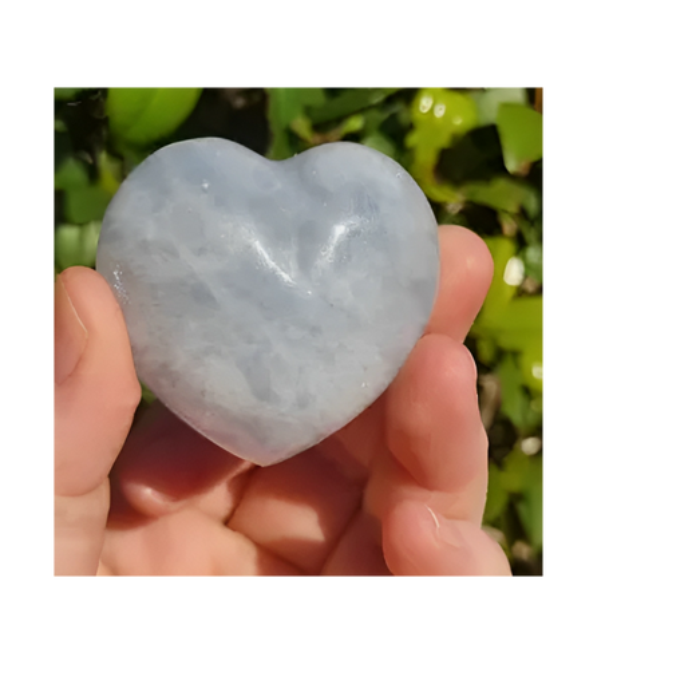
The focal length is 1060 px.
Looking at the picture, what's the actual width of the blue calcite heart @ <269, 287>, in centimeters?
About 6.0 cm.

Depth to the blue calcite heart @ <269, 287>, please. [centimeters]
It's about 19.1 cm away.

